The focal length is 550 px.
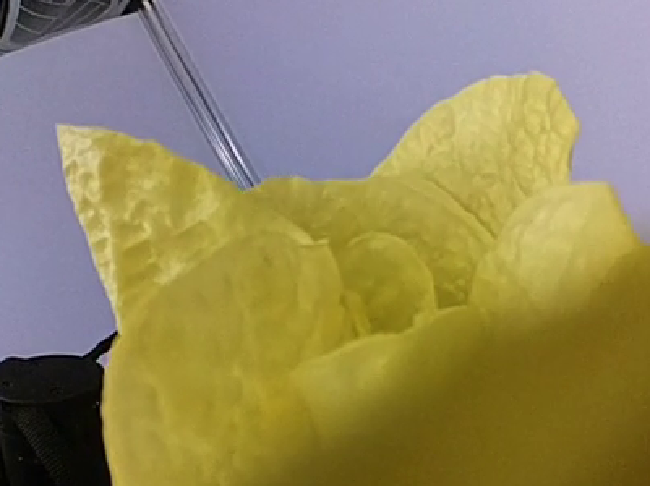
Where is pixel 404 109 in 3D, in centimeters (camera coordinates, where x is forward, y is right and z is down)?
(66.0, 9.4, -16.4)

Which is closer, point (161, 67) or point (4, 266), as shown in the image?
point (4, 266)

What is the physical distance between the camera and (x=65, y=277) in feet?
2.35

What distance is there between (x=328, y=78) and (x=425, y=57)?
0.16 m

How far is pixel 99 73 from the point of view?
0.82 m

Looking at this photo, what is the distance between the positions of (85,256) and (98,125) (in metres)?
0.21

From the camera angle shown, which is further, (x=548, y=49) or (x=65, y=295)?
(x=65, y=295)

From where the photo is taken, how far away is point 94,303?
730mm

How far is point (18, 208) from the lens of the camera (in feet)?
2.30

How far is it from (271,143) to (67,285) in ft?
1.22

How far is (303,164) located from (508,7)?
39.9 centimetres

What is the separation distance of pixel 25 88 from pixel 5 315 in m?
0.34

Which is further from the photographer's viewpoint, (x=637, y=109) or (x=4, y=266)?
(x=4, y=266)

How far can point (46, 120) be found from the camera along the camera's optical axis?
29.53 inches

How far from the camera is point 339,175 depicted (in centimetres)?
78.7

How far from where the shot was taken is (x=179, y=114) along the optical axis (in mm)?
888

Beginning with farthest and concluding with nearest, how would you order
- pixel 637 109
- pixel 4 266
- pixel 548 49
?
pixel 4 266
pixel 548 49
pixel 637 109

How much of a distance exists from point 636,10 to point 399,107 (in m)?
0.31

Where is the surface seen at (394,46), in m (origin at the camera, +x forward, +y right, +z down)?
(0.628, 0.078, -0.235)

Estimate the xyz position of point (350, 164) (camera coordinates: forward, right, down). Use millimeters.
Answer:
(762, 35, -109)

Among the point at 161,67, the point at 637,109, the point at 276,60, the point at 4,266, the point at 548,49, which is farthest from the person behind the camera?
the point at 161,67

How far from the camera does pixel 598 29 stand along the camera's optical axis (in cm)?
45.9

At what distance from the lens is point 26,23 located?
2.36m
